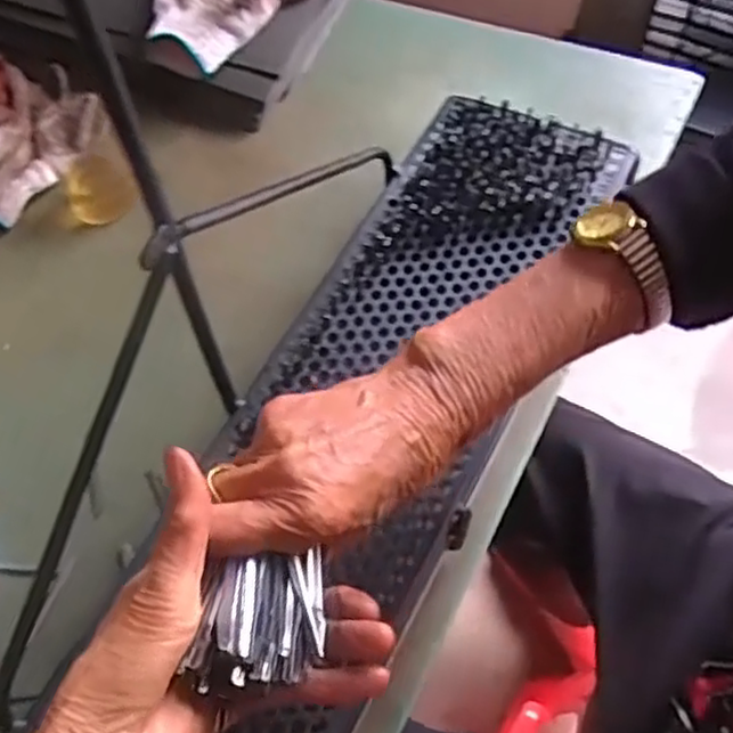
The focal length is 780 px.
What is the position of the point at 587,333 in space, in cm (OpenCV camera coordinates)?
(9.7, -1.4, 35.6)

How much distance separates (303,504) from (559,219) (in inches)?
11.82

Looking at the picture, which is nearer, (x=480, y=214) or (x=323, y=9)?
(x=480, y=214)

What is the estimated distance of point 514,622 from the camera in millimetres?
1060

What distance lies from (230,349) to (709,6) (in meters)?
1.213

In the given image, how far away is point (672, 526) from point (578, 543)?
11.4 centimetres

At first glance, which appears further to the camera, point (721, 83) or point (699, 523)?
point (721, 83)

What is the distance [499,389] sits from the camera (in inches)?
13.90

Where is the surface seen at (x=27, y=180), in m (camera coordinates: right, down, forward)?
(-0.296, -0.162, 0.666)

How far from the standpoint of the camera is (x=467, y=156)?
1.783 ft

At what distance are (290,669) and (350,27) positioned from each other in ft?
2.048

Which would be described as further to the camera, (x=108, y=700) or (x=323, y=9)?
(x=323, y=9)

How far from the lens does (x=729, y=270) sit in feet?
1.192

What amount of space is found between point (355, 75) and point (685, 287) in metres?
0.475

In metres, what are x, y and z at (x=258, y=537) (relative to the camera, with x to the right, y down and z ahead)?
(-0.045, 0.071, 0.322)

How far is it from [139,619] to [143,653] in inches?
0.52

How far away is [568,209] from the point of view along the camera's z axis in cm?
53.0

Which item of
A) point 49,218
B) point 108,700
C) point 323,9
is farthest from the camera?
point 323,9

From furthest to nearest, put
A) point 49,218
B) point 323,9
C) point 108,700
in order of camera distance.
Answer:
point 323,9
point 49,218
point 108,700

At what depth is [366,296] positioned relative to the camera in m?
0.511

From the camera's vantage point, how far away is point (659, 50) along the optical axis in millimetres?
1503

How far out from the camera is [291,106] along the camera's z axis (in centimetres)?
72.2

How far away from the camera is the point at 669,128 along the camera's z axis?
671 mm
